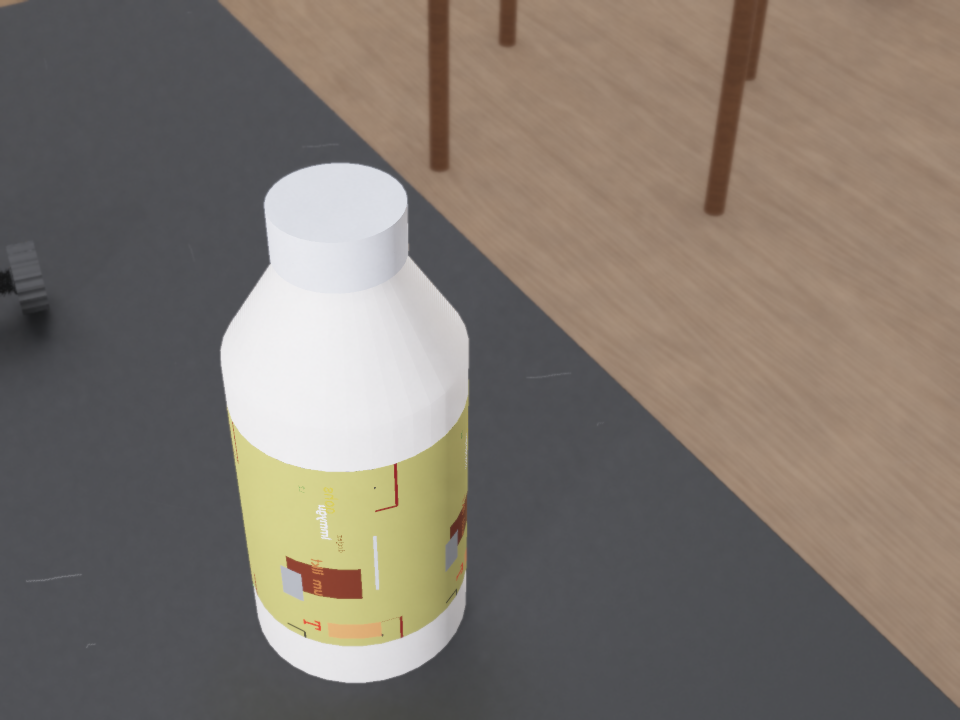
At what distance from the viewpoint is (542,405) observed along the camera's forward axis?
42.7 centimetres

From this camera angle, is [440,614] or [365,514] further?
[440,614]

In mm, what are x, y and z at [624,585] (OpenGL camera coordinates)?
(40, -62, -371)

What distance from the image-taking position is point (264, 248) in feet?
1.604

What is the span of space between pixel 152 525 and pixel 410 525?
0.107 meters

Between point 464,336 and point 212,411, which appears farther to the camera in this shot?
point 212,411

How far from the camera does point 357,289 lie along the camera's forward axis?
0.920 ft

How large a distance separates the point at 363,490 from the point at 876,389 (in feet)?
4.276

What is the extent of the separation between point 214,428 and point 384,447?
138mm

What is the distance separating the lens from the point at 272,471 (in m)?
0.302

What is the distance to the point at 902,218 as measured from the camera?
177.5 cm

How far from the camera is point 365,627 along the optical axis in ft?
1.085

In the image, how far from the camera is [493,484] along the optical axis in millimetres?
400

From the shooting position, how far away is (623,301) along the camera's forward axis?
1.630m

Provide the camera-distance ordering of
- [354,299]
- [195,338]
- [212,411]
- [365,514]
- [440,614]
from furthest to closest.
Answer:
[195,338], [212,411], [440,614], [365,514], [354,299]

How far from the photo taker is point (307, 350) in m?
0.285

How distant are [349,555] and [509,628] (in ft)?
0.214

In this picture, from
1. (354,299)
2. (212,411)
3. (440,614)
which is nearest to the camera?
(354,299)

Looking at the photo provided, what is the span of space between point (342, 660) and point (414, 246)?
192mm

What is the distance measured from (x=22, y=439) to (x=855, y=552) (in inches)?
41.85

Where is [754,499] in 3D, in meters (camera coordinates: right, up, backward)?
(0.283, -0.144, -1.381)

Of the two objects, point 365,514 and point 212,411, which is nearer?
point 365,514

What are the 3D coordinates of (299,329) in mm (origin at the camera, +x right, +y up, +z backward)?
(-38, 6, -285)
